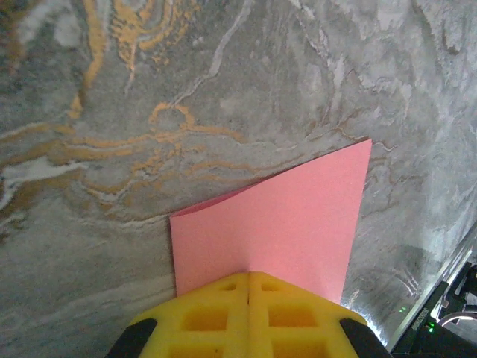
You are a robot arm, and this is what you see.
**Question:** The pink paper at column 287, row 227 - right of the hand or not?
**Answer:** Yes

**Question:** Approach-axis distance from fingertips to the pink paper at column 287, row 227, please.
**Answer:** 1.5 cm

